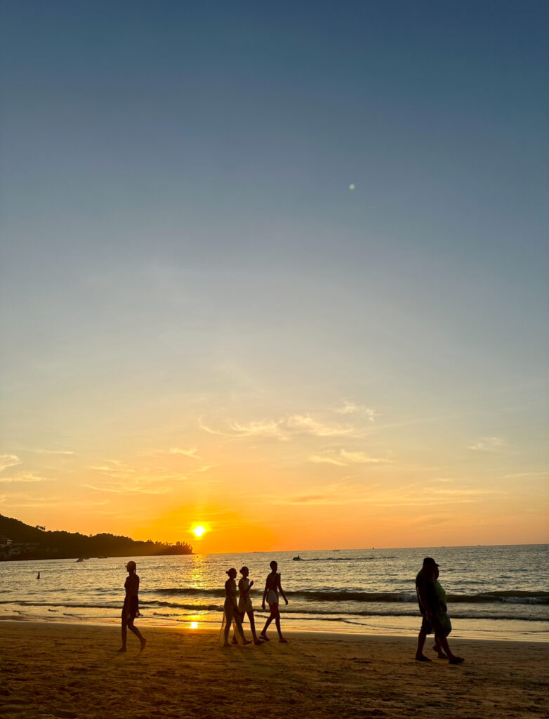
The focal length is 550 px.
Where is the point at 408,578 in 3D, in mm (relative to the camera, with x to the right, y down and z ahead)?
(15264, 24829, 63000)

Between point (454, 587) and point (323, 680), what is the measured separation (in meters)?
43.4

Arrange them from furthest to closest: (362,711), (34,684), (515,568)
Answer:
(515,568), (34,684), (362,711)

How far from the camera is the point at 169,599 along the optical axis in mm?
40188

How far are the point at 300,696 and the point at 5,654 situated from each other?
7.97 metres

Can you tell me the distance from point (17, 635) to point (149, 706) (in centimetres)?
1290

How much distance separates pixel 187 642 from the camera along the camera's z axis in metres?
15.9

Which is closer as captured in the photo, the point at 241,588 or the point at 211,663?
the point at 211,663

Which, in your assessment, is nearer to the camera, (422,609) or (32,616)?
(422,609)

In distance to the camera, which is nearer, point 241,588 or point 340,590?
point 241,588

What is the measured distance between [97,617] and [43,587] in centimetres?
3760

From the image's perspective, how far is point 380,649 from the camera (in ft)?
48.2

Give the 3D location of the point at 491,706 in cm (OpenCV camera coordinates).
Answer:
(308, 493, 789)

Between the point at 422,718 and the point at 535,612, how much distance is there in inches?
995

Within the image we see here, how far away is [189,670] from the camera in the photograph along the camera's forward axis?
10648 mm

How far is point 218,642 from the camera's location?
1567 cm

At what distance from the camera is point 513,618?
85.6 ft

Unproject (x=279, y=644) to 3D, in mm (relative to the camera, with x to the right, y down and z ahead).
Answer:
(143, 7728, 15062)

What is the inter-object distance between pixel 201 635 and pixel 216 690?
1021 centimetres

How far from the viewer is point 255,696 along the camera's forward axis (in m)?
8.20

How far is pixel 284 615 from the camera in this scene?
29422mm

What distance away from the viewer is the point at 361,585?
54594mm

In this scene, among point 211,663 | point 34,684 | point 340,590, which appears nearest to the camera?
point 34,684
